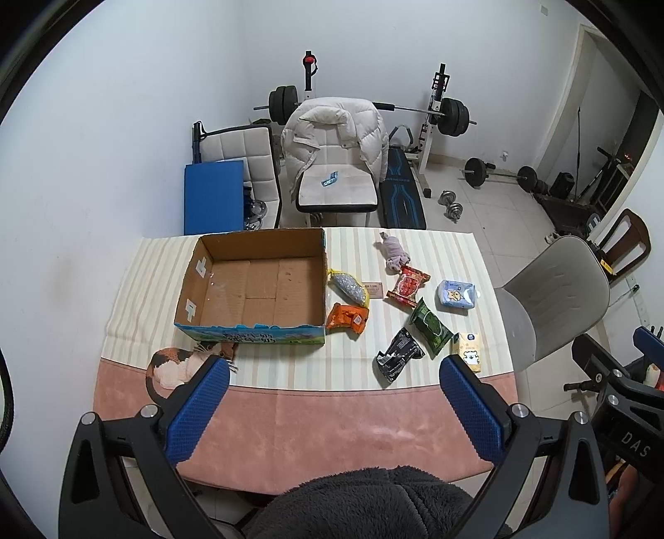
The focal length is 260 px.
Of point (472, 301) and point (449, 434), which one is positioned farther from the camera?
point (472, 301)

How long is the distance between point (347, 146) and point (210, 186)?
816 mm

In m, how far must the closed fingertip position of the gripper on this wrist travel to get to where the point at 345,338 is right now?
0.461

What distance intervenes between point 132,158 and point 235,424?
35.47 inches

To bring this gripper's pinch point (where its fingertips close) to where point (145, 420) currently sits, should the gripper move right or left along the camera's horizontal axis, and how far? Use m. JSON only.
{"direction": "left", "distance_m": 0.066}

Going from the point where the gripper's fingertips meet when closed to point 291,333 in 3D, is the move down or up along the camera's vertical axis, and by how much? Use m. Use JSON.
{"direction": "down", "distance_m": 0.074}

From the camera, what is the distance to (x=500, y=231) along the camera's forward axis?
177.1 cm

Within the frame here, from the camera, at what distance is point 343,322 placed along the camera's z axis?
56.9 cm

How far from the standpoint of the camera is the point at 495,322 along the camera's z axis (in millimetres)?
594

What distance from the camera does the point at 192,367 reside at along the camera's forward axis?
526 millimetres

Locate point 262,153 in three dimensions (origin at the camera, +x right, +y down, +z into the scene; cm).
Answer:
(-33.8, -60.6, 107.5)

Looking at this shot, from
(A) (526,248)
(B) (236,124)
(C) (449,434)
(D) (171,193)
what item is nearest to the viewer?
(C) (449,434)

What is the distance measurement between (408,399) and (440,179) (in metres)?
2.152

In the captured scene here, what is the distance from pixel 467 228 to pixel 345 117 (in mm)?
1235

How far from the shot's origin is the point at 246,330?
48.3 cm

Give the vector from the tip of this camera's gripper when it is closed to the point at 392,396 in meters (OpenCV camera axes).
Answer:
(0.129, 0.219, 0.377)

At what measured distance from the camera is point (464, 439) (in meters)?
0.443

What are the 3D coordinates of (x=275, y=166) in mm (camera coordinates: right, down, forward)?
(-284, -562, 1144)

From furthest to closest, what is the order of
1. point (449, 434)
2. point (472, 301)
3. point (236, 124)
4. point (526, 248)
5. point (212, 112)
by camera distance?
1. point (526, 248)
2. point (236, 124)
3. point (212, 112)
4. point (472, 301)
5. point (449, 434)

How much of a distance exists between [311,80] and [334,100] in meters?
0.565

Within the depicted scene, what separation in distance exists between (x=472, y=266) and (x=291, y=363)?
1.906ft

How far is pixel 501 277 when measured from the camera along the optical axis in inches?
60.11

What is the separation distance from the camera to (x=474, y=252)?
0.720 meters

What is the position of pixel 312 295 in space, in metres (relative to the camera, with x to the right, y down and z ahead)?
(-0.053, 0.038, 0.630)

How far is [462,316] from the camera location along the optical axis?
0.606 meters

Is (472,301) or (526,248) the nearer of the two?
(472,301)

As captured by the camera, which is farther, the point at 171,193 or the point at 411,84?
the point at 411,84
